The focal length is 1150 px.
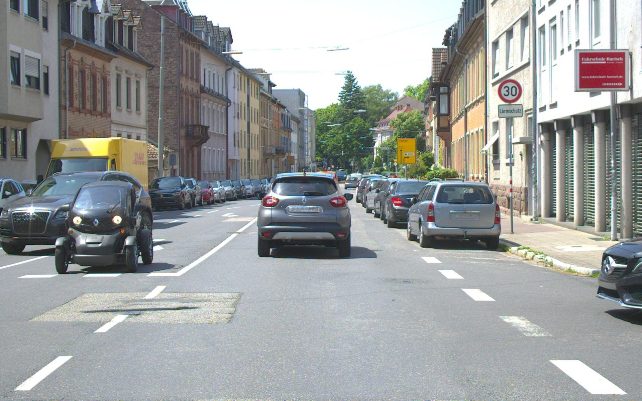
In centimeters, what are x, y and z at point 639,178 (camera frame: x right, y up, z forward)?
(643, 37, 2300)

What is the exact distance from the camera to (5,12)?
4216cm

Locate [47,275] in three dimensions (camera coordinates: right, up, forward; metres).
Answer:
(-4.15, -1.20, 17.54)

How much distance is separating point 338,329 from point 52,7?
37.8 meters

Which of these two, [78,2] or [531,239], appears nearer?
[531,239]

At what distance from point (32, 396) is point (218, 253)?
46.7ft

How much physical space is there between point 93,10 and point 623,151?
36.7 metres

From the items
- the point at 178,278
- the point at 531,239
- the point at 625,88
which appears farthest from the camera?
the point at 531,239

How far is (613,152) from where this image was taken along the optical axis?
25.4 metres

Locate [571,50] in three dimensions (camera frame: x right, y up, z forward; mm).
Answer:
(6376, 3644, 28901)

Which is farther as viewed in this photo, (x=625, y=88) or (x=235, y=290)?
(x=625, y=88)

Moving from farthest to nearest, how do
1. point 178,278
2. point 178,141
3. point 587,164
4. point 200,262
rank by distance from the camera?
point 178,141, point 587,164, point 200,262, point 178,278

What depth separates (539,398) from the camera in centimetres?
796

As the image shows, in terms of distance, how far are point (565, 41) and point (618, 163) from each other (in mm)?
6348

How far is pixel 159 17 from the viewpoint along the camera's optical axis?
79351 mm

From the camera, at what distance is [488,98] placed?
4866 centimetres

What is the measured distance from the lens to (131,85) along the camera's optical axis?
6316cm

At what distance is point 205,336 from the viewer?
35.7 feet

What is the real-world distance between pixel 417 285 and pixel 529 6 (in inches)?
885

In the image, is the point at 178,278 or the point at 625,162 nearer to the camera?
the point at 178,278

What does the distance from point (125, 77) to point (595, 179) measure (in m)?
38.0

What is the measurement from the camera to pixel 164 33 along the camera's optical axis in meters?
79.5

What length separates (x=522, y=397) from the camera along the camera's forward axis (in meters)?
8.08
